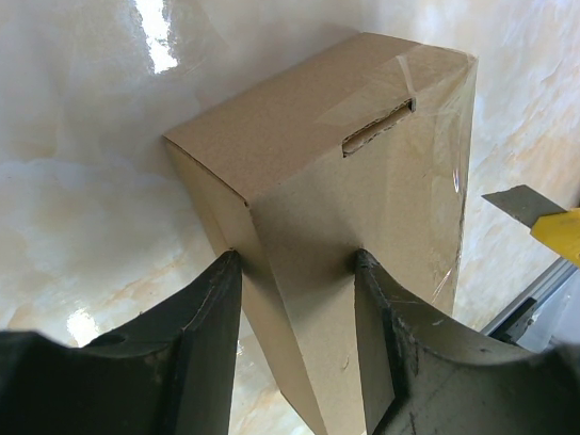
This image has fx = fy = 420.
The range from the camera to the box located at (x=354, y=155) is 11.4cm.
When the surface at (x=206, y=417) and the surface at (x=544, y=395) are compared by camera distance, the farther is the surface at (x=206, y=417).
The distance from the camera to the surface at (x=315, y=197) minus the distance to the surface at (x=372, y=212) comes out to -2.1cm.
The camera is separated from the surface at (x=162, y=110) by 12.8cm.
